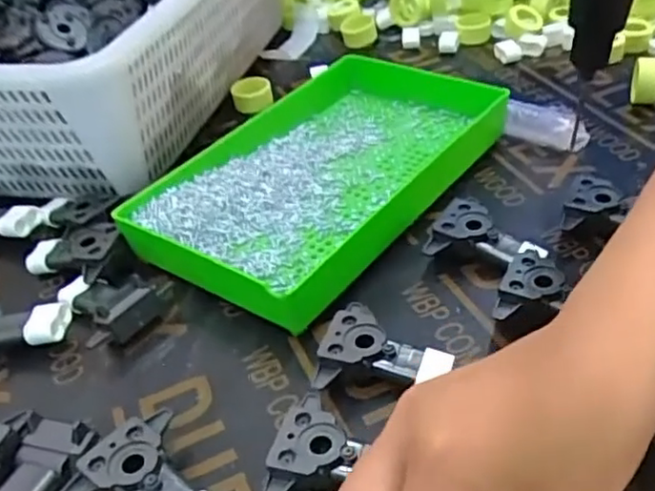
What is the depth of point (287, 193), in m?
0.419
